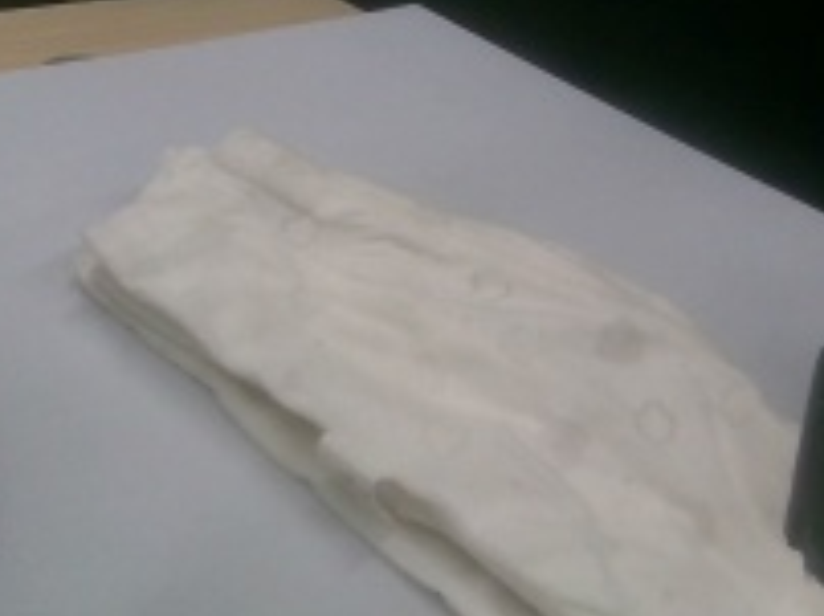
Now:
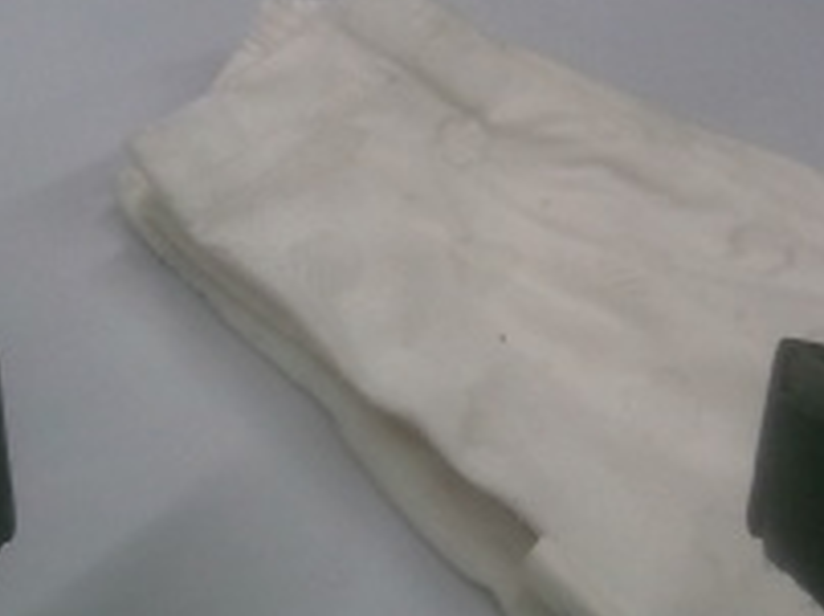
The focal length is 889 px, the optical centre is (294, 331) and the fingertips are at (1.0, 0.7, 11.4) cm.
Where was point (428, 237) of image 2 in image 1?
[274, 287]
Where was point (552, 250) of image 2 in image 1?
[355, 291]
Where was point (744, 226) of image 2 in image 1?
[479, 272]
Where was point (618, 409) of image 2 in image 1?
[390, 377]
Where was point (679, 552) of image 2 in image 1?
[411, 440]
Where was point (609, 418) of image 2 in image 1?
[381, 379]
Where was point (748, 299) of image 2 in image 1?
[475, 312]
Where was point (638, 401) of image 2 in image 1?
[405, 373]
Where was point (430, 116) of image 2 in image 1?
[277, 215]
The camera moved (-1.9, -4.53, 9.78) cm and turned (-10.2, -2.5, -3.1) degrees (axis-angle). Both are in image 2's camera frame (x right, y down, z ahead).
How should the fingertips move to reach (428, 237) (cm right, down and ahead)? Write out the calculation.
Same point in image 1: (274, 287)
Lens distortion: small
Without the rotation = (274, 287) rotated by (10.2, 2.5, 3.1) degrees = (320, 125)
Shift in y = 125 - 237 = -112 px
Pixels from centre = 125 - 331 = -206 px
Depth = (focal length * move down - pixels from centre * move ahead) / shift = (889 * (-4.53) - (-206) * 9.78) / (-112) = (-4027.17 - (-2014.68)) / (-112) = -2012.49 / (-112) = 18.0 cm
Right of the camera = (x - centre x) * depth / focal length = (428 - 294) * 18.0 / 889 = 2.7 cm
Down from the camera = (y - centre y) * depth / focal length = (237 - 331) * 18.0 / 889 = -1.9 cm
From the fingertips = (right, down, depth) - fingertips = (2.7, -1.9, 18.0) - (1.0, 0.7, 11.4) = (1.7, -2.6, 6.6) cm
Between the fingers? no
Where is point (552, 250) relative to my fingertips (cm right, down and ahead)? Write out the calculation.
Same point in image 1: (355, 291)
Lens distortion: small
Without the rotation = (355, 291) rotated by (10.2, 2.5, 3.1) degrees = (403, 134)
Shift in x = 403 - 552 = -149 px
Pixels from centre = 403 - 294 = 109 px
Depth = (focal length * move right - pixels from centre * move ahead) / shift = (889 * (-1.9) - 109 * 9.78) / (-149) = (-1689.1 - 1066.02) / (-149) = -2755.12 / (-149) = 18.5 cm
Right of the camera = (x - centre x) * depth / focal length = (552 - 294) * 18.5 / 889 = 5.4 cm
Down from the camera = (y - centre y) * depth / focal length = (250 - 331) * 18.5 / 889 = -1.7 cm
From the fingertips = (right, down, depth) - fingertips = (5.4, -1.7, 18.5) - (1.0, 0.7, 11.4) = (4.4, -2.4, 7.1) cm
Between the fingers? no
